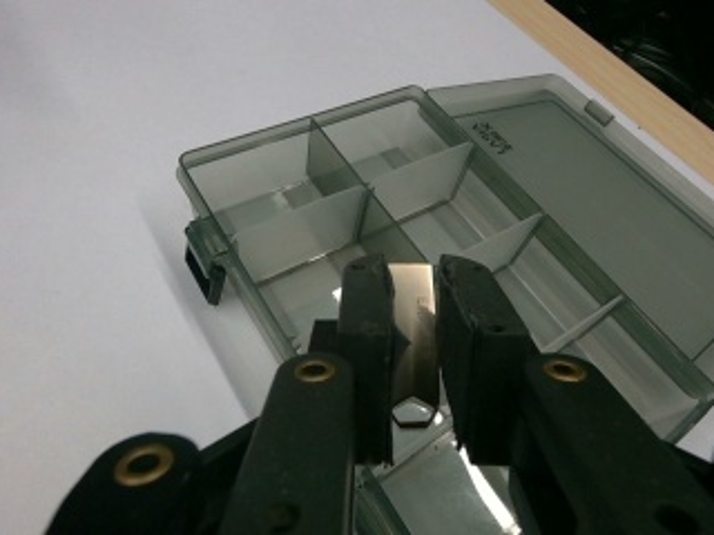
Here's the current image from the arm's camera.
[request] Work out how far the thin metal plate near (413, 324) is from the small hexagonal nut near (413, 413). (Unit: cm) Tell me briefly.
[reply] Somewhere around 1.7 cm.
[request] is the camera less than 6 cm away from the small hexagonal nut near (413, 413)
Write 1 for yes and 0 for no.
[reply] 0
[request] Can you tell how far the point at (659, 415) is from the camera? (Unit: cm) Tell me briefly.
[reply] About 21.1 cm.
